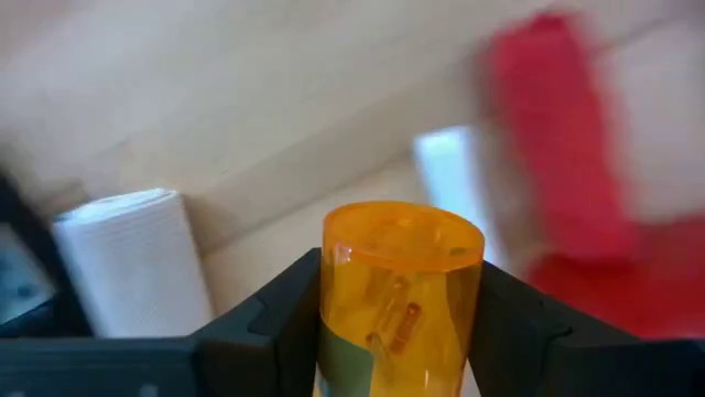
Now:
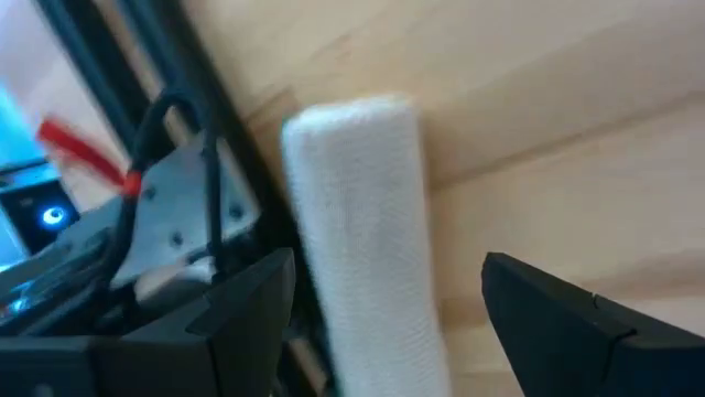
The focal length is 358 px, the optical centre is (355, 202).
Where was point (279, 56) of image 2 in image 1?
[65, 157]
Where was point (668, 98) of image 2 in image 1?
[328, 179]
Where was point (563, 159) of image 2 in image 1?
[284, 218]
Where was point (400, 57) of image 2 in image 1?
[166, 158]
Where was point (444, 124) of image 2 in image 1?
[205, 201]
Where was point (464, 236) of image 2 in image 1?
[234, 278]
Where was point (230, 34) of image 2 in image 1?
[13, 138]
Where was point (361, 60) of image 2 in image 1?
[137, 159]
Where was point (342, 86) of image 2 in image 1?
[124, 178]
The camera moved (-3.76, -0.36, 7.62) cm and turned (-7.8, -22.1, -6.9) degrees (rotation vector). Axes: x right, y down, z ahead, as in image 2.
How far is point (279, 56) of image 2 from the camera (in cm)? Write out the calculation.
Same point in image 1: (65, 157)
Lens distortion: small
Corrected for the turn = (65, 157) rotated by (7.8, 22.1, 6.9) degrees = (250, 98)
Disparity in y = 98 − 56 = 42 px
Pixels from centre = 98 − 202 = -104 px
Depth = (focal length × move down − pixels from centre × move ahead) / disparity = (358 × (-0.36) − (-104) × 7.62) / 42 = (-128.88 − (-792.48)) / 42 = 663.6 / 42 = 15.8 cm
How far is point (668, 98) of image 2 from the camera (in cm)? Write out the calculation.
Same point in image 1: (328, 179)
Lens distortion: small
Corrected for the turn = (328, 179) rotated by (7.8, 22.1, 6.9) degrees = (477, 132)
Disparity in x = 477 − 668 = -191 px
Pixels from centre = 477 − 355 = 122 px
Depth = (focal length × move right − pixels from centre × move ahead) / disparity = (358 × (-3.76) − 122 × 7.62) / (-191) = (-1346.08 − 929.64) / (-191) = -2275.72 / (-191) = 11.9 cm
